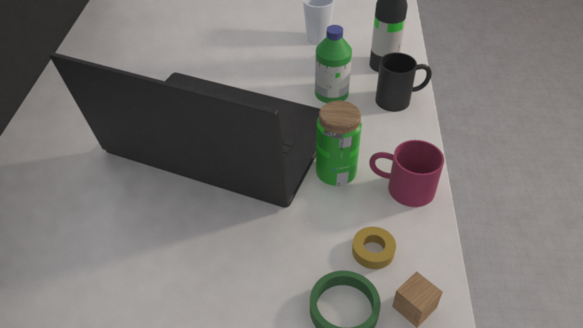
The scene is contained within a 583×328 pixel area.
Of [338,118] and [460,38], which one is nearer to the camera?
[338,118]

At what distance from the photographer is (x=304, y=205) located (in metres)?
0.849

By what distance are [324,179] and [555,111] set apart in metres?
1.863

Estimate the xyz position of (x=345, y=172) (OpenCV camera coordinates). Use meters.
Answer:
(0.087, 0.014, 0.851)

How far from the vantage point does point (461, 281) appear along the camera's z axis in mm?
750

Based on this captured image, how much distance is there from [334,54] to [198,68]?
31.4cm

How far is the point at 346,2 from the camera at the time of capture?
50.72 inches

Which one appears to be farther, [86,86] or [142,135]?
[142,135]

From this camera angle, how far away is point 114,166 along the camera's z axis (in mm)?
916

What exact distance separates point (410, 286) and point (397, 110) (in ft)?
1.328

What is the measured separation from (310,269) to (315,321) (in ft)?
0.292

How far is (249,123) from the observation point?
69.9cm

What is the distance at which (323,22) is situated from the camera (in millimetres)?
1117

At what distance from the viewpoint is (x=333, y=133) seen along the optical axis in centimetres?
79.5

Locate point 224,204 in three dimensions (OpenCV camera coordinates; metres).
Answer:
(-0.108, 0.065, 0.853)

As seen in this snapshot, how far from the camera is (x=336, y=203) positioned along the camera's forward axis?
85.2 cm

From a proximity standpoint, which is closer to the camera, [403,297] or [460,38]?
[403,297]
